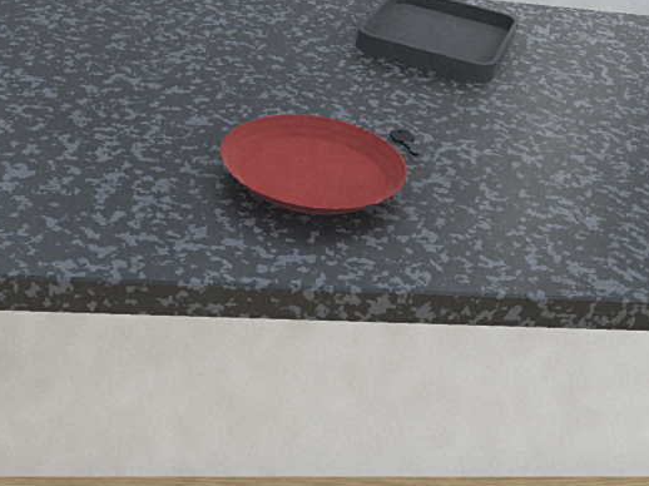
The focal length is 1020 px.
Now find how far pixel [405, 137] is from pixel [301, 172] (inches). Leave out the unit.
5.0

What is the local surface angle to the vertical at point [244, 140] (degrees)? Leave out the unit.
49

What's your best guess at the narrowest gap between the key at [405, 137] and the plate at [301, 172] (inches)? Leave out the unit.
1.3

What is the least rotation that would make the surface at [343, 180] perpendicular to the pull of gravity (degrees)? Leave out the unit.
0

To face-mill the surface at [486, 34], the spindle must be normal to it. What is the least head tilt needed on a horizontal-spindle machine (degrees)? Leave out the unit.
90

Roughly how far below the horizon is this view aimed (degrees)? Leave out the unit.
34

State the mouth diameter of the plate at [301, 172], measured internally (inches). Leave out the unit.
5.9

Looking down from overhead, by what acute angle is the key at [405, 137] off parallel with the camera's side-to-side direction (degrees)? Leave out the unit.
71

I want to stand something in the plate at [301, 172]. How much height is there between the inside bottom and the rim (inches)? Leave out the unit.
0.6

